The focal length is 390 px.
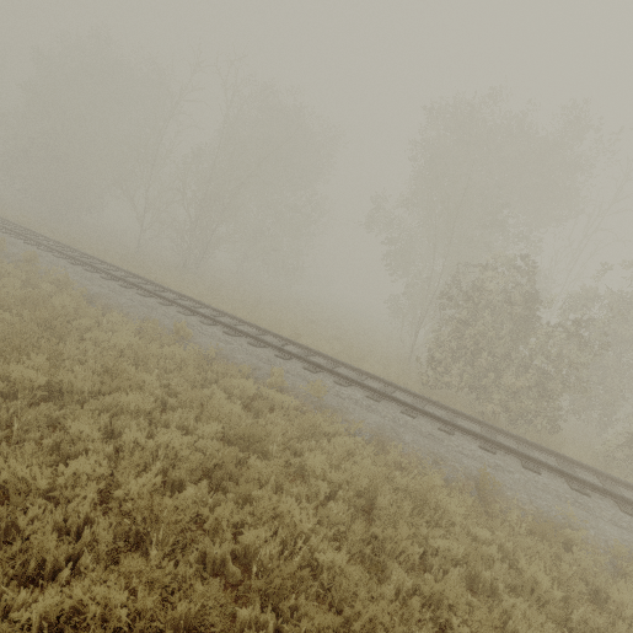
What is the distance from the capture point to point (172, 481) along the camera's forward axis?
5.14 m

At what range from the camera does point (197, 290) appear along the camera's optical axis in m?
21.8

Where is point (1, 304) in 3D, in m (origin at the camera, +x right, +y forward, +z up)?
(-7.43, 9.25, 0.26)

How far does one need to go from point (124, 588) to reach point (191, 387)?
5.75 meters

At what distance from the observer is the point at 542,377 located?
41.9ft

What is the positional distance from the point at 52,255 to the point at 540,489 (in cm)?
1822

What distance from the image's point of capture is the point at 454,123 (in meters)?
23.6

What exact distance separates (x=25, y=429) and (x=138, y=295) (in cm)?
884

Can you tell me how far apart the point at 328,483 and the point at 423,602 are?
2207mm

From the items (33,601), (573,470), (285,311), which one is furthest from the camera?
(285,311)

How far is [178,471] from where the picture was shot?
17.4 feet

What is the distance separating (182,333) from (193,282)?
43.7 ft

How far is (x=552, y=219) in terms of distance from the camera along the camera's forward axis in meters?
24.8

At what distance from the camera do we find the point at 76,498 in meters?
3.99

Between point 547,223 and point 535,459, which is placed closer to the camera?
point 535,459

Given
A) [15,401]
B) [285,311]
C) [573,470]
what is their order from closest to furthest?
[15,401] → [573,470] → [285,311]

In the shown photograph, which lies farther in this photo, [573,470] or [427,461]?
[573,470]

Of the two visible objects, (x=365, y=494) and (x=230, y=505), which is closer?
(x=230, y=505)

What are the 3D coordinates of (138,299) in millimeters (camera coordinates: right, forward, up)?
(-6048, 13359, 531)

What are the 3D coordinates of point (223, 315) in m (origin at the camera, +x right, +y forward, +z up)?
(-3.50, 14.74, -0.01)
